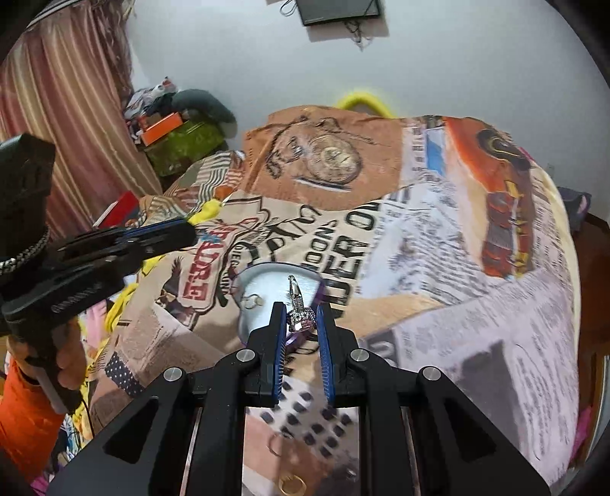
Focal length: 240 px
Pixel [314, 73] is at a depth of 1027 millimetres.
Looking through the camera, pixel [238, 344] is about 243 millimetres away.
In this photo, of pixel [366, 196] and pixel [492, 316], the one closer to the camera is pixel [492, 316].
Pixel [137, 84] sits 1306 millimetres from the camera.
In camera coordinates, pixel [157, 162] has a depth of 1430 millimetres.
